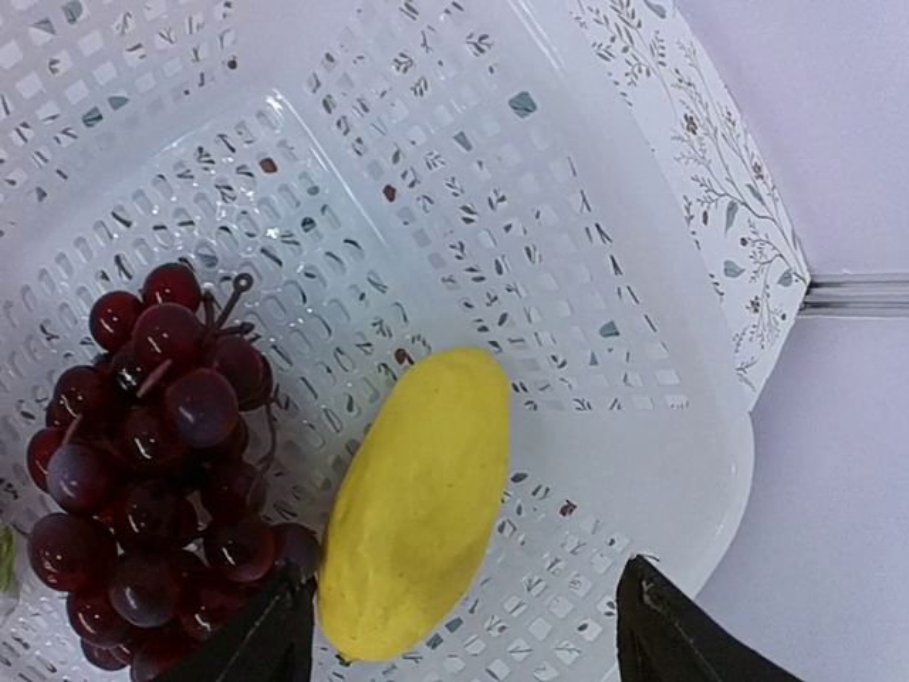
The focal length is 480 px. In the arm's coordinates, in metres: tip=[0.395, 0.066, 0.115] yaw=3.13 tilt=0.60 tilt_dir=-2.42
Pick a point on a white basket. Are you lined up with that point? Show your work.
White basket: at (399, 159)
Where the gripper would land if it went straight down: (394, 514)
Error right in the image ≈ 0.016 m
Error up in the image ≈ 0.110 m
Image right, in the arm's axes = (cos(yaw), sin(yaw)) = (cos(3.13), sin(3.13)) = (-1.000, 0.012)
Image up, in the arm's axes = (-sin(yaw), cos(yaw)) = (-0.012, -1.000)
Move = error right × image right + error up × image up = 0.016 × (-1.000, 0.012) + 0.110 × (-0.012, -1.000) = (-0.017, -0.110) m
Goal = tip + move = (0.395, 0.066) + (-0.017, -0.110) = (0.378, -0.044) m
Distance to move = √((-0.017)² + (-0.110)²) = 0.111 m
Lined up (within 0.02 m)? 0.111 ≥ 0.02, so no
